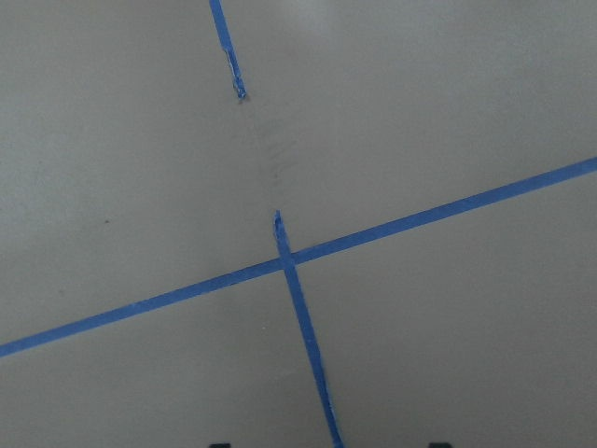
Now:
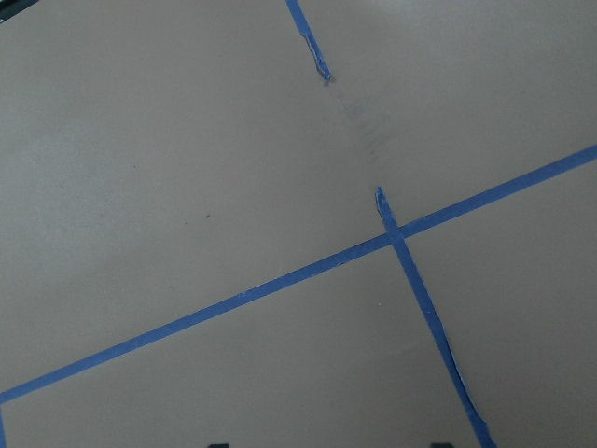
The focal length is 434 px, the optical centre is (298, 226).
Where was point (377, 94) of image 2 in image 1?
[287, 118]
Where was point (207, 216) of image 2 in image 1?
[107, 221]
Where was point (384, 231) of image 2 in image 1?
[278, 255]
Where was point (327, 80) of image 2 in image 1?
[242, 98]
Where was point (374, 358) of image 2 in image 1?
[252, 382]
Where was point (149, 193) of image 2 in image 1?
[51, 192]
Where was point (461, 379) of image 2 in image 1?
[331, 410]
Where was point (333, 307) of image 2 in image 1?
[219, 327]
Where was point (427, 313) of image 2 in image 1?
[308, 341]
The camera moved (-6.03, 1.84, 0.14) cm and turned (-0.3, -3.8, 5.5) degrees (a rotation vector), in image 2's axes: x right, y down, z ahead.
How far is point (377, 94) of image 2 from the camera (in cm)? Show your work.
Same point in image 1: (287, 118)
Lens distortion: small
Without the rotation = (287, 118) rotated by (0.3, 3.8, -5.5) degrees = (305, 116)
Disparity in x = 305 - 377 = -72 px
Pixels from centre = 305 - 298 = 7 px
Depth = (focal length * move right - pixels from centre * move ahead) / disparity = (434 * (-6.03) - 7 * 0.14) / (-72) = (-2617.02 - 0.98) / (-72) = -2618 / (-72) = 36.4 cm
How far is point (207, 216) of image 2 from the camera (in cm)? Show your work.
Same point in image 1: (107, 221)
Lens distortion: small
Without the rotation = (107, 221) rotated by (0.3, 3.8, -5.5) degrees = (141, 235)
Disparity in x = 141 - 207 = -66 px
Pixels from centre = 141 - 298 = -157 px
Depth = (focal length * move right - pixels from centre * move ahead) / disparity = (434 * (-6.03) - (-157) * 0.14) / (-66) = (-2617.02 - (-21.98)) / (-66) = -2595.04 / (-66) = 39.3 cm
